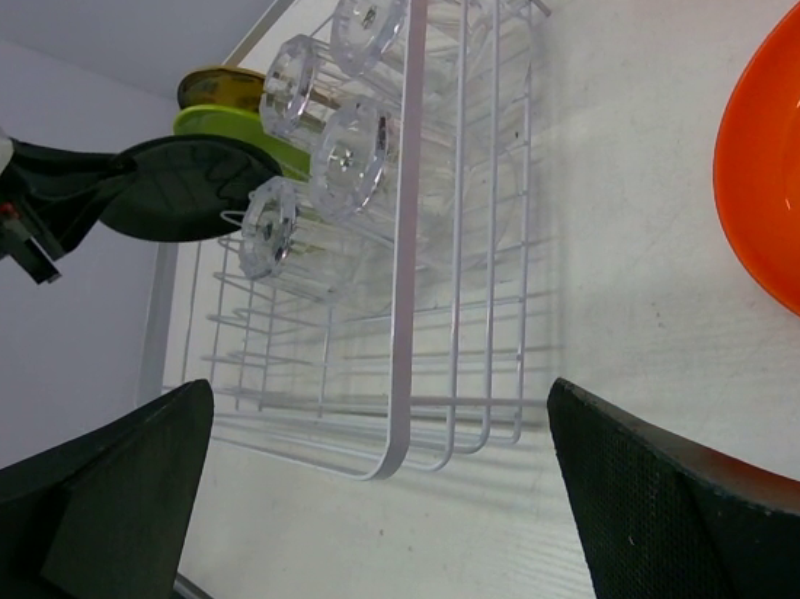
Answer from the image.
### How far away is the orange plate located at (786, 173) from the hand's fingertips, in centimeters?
18.4 cm.

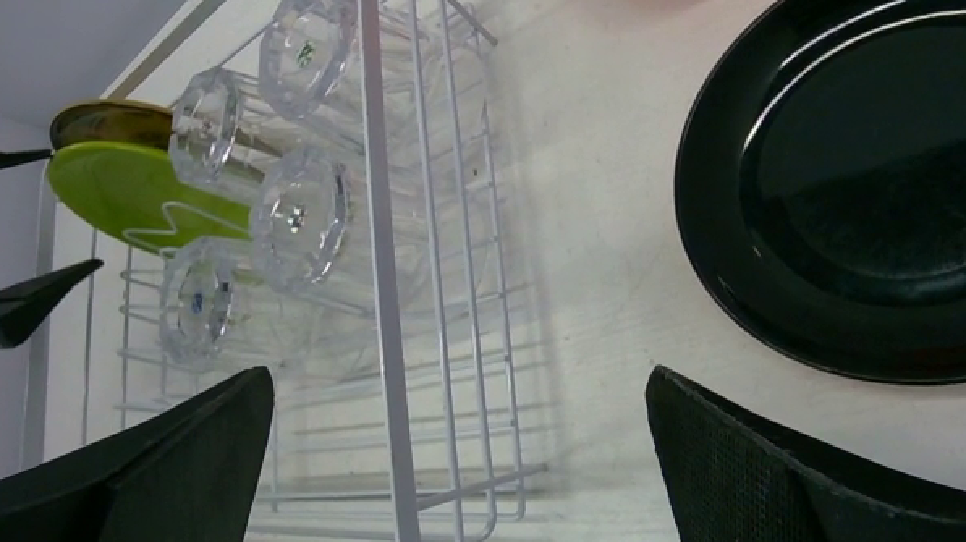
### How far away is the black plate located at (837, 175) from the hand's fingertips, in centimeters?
17.2 cm.

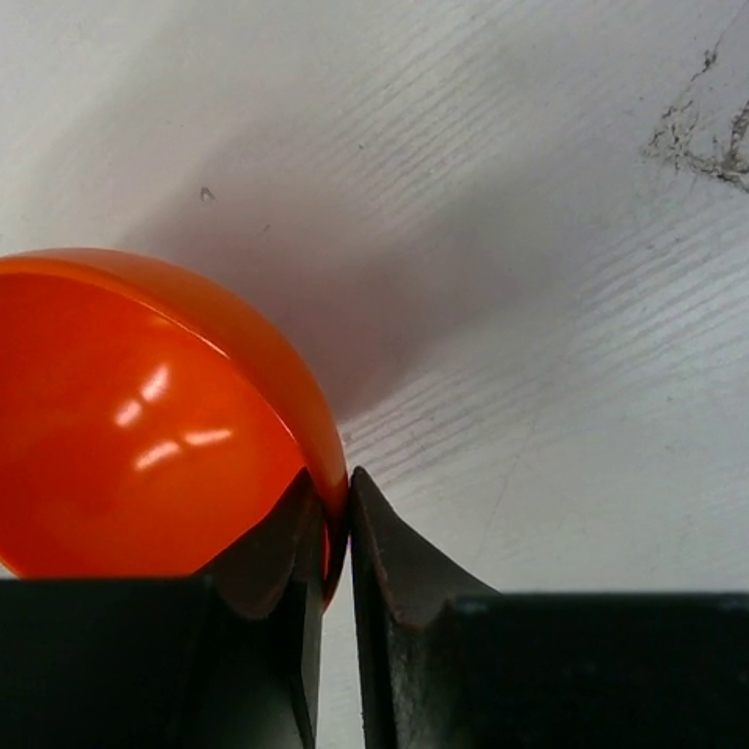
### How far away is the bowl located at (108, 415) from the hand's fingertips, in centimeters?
7.4 cm.

